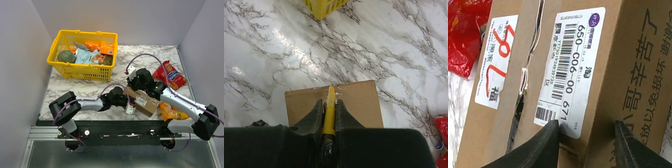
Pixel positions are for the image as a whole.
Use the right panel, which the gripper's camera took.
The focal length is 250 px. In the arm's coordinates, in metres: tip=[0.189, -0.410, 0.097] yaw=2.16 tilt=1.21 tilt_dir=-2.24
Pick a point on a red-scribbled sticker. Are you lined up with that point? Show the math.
Red-scribbled sticker: pixel (497, 60)
Where the gripper would land if lowered vertically: (587, 127)
Gap right in the picture: about -0.083 m
Gap up in the picture: about 0.056 m
Picture right, in the arm's axes = (cos(yaw), sin(yaw)) = (cos(2.16), sin(2.16)) = (-0.556, 0.831)
Picture up, in the arm's axes = (-sin(yaw), cos(yaw)) = (-0.831, -0.556)
Move = gap right * picture right + gap up * picture up = -0.083 * (-0.556, 0.831) + 0.056 * (-0.831, -0.556) = (0.000, -0.100) m
Goal = tip + move = (0.189, -0.410) + (0.000, -0.100) = (0.189, -0.510) m
Distance to move = sqrt(0.000^2 + (-0.100)^2) = 0.100 m
Lined up (within 0.02 m)? 0.100 >= 0.02, so no
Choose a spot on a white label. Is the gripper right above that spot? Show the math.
White label: pixel (571, 66)
Where the gripper would land if lowered vertically: (587, 127)
Gap right in the picture: about 0.001 m
Gap up in the picture: about 0.033 m
Picture right, in the arm's axes = (cos(yaw), sin(yaw)) = (cos(2.16), sin(2.16)) = (-0.556, 0.831)
Picture up, in the arm's axes = (-sin(yaw), cos(yaw)) = (-0.831, -0.556)
Move = gap right * picture right + gap up * picture up = 0.001 * (-0.556, 0.831) + 0.033 * (-0.831, -0.556) = (-0.028, -0.018) m
Goal = tip + move = (0.189, -0.410) + (-0.028, -0.018) = (0.161, -0.428) m
Distance to move = sqrt((-0.028)^2 + (-0.018)^2) = 0.033 m
Lined up (within 0.02 m)? 0.033 >= 0.02, so no
